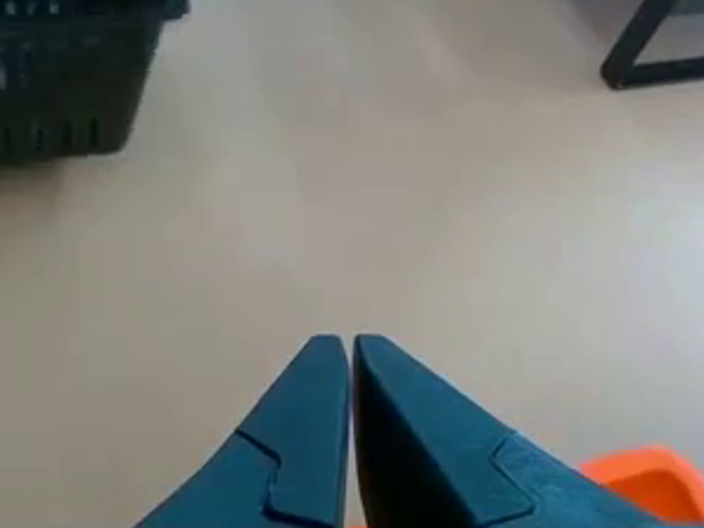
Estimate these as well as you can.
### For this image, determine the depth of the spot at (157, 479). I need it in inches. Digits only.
6.8

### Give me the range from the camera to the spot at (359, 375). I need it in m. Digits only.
0.094

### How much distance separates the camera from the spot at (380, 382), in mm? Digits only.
90

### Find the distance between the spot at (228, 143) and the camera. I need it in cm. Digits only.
23.4

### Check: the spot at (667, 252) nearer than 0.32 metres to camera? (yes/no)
Yes

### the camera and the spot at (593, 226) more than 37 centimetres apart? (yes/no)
No

